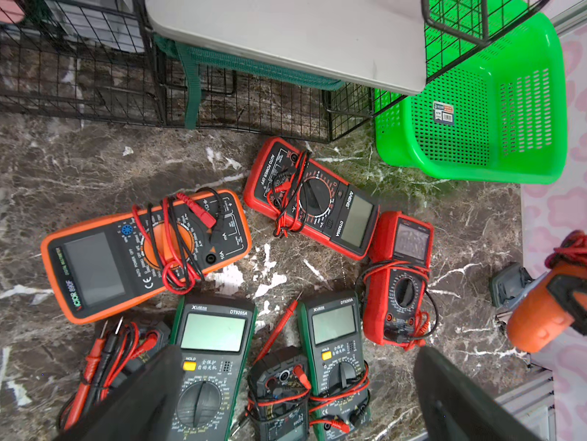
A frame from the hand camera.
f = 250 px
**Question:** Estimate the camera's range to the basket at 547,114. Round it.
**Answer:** Roughly 43cm

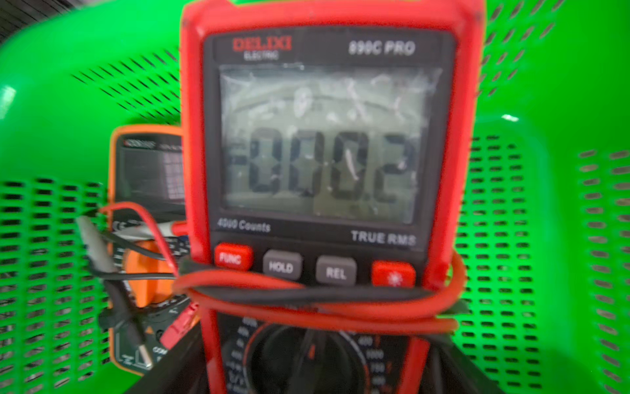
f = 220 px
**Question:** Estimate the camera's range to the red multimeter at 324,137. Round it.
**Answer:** Roughly 6cm

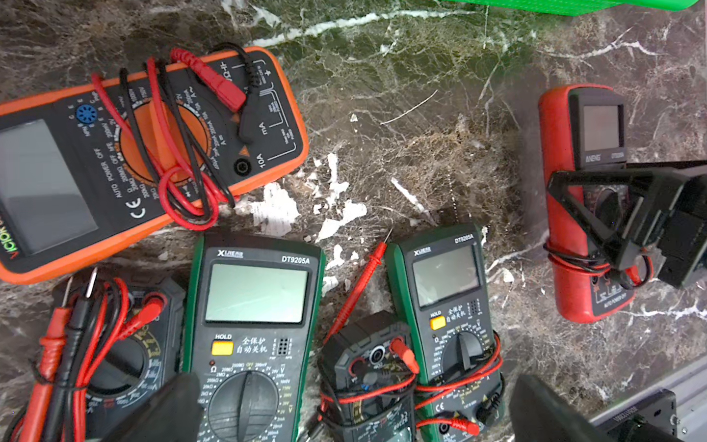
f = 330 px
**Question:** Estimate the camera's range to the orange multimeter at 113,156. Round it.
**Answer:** Roughly 17cm

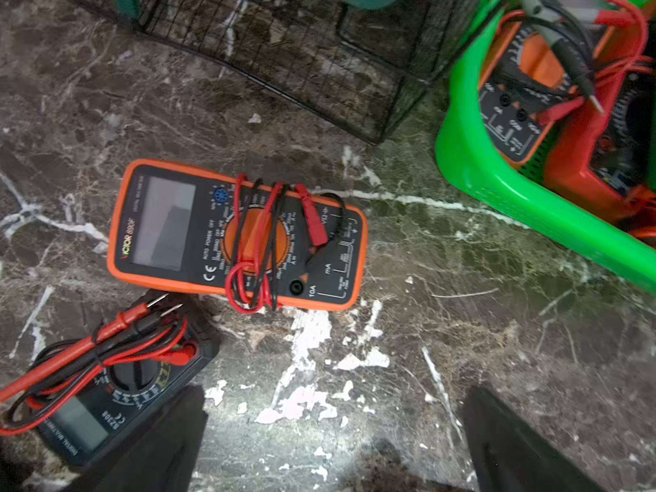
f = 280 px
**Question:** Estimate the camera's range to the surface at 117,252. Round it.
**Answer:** Roughly 18cm

